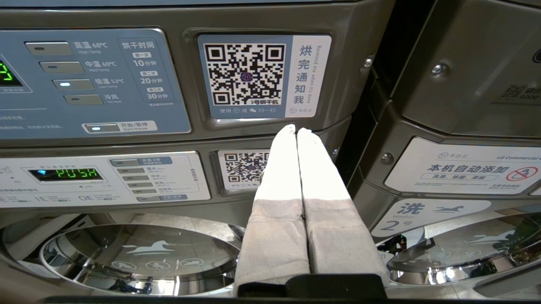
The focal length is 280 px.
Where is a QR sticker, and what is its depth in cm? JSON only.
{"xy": [245, 64], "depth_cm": 21.9}
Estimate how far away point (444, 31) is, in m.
0.230
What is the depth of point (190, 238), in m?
0.526
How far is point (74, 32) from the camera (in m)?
0.186
